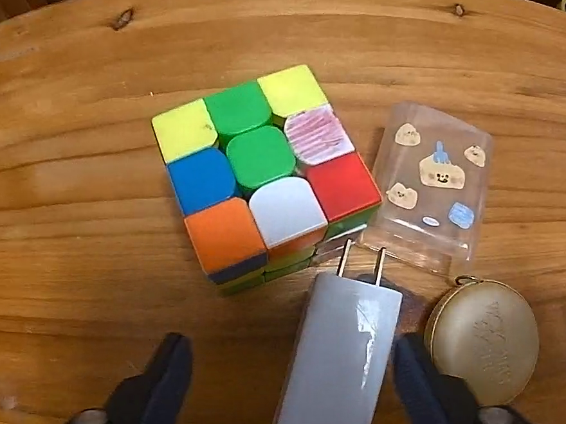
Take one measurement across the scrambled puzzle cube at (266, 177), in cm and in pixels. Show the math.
True size ≈ 5.2 cm
Endpoints: (181, 210), (352, 145)
Apparent size = √((352 − 181)² + (210 − 145)²) = 183 px
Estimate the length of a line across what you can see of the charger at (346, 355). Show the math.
True size ≈ 2.6 cm
Endpoints: (296, 342), (386, 367)
Apparent size = √((386 − 296)² + (367 − 342)²) = 93 px
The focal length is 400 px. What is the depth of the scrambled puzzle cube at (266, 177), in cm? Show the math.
Distance = focal length × true size / apparent size = 400 × 5.2 / 183 = 11.4 cm
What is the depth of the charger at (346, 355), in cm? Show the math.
Distance = focal length × true size / apparent size = 400 × 2.6 / 93 = 11.2 cm
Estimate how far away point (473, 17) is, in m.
0.198
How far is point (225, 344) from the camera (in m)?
0.147
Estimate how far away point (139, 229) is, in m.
0.157
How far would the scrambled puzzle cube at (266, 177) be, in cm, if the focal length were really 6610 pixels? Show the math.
Distance = focal length × true size / apparent size = 6610 × 5.2 / 183 = 187.8 cm
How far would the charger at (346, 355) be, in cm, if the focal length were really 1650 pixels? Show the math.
Distance = focal length × true size / apparent size = 1650 × 2.6 / 93 = 46.1 cm
